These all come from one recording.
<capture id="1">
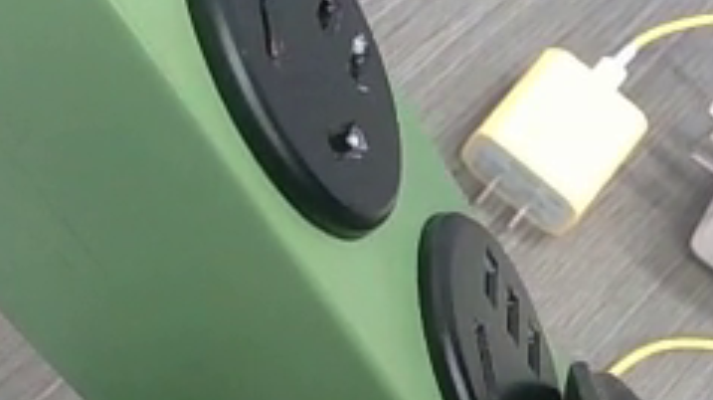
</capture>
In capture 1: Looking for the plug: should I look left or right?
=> right
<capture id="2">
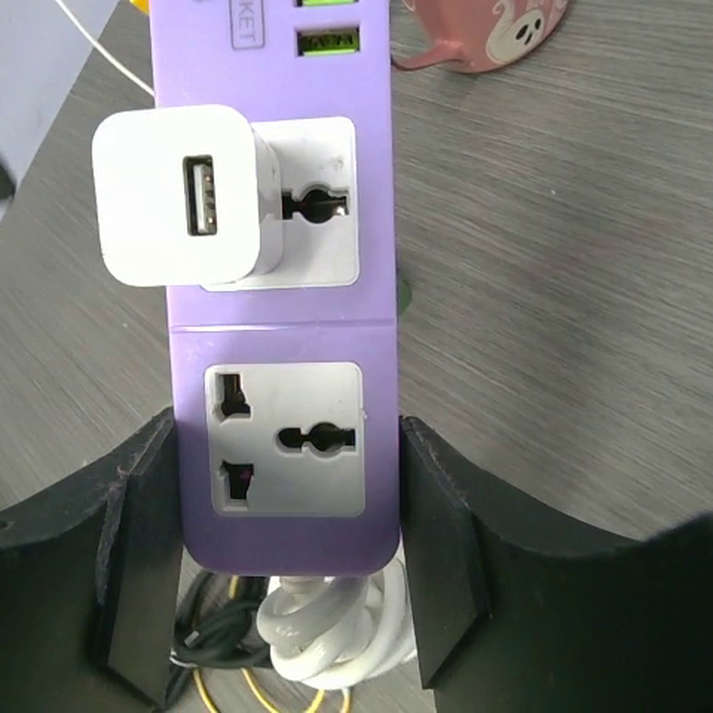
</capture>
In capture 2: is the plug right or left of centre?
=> left
